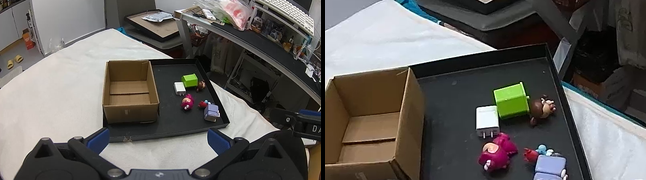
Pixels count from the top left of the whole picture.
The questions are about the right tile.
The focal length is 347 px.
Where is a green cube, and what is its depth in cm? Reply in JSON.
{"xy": [511, 99], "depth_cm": 54.2}
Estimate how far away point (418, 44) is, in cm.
78.4
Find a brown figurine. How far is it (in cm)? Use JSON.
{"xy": [541, 110], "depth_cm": 54.2}
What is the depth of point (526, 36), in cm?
100.6
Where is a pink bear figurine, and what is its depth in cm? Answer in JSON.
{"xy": [497, 155], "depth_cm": 48.3}
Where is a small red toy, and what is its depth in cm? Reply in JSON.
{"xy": [531, 154], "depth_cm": 48.2}
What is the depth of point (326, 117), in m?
0.498
